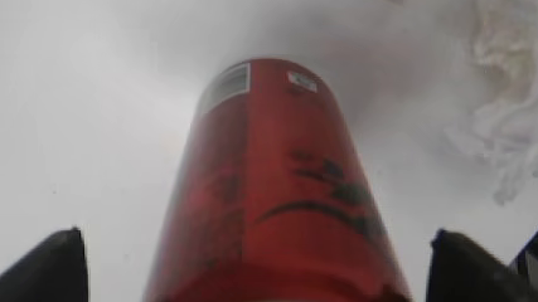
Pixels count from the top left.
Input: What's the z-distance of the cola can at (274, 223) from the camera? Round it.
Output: 11 centimetres
